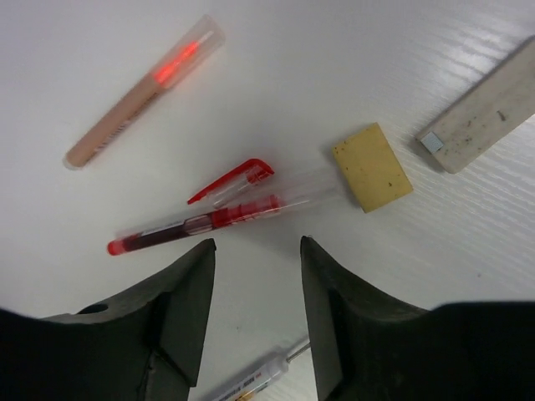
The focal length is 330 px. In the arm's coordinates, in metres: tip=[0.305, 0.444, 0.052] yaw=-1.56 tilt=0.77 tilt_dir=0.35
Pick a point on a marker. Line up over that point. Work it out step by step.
Marker: at (205, 37)
Where the gripper would land: (270, 235)
Gap right in the image ≈ -0.029 m
Gap up in the image ≈ 0.094 m
Image right, in the arm's axes = (cos(yaw), sin(yaw)) = (cos(-1.56), sin(-1.56)) = (0.011, -1.000)
Image up, in the arm's axes = (-sin(yaw), cos(yaw)) = (1.000, 0.011)
Move = gap right * image right + gap up * image up = -0.029 * (0.011, -1.000) + 0.094 * (1.000, 0.011) = (0.094, 0.030) m
New position = tip + move = (0.305, 0.444) + (0.094, 0.030) = (0.399, 0.474) m
Distance to move = sqrt(0.094^2 + 0.030^2) = 0.099 m
Lined up before moving (within 0.02 m)? 0.099 >= 0.02, so no
